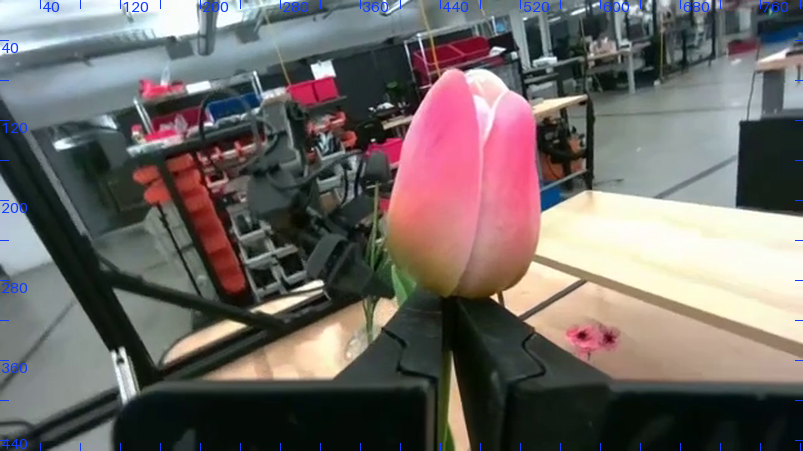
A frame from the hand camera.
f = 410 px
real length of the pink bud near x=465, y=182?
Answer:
0.049 m
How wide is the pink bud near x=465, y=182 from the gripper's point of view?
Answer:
0.032 m
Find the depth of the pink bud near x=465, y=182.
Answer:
0.084 m
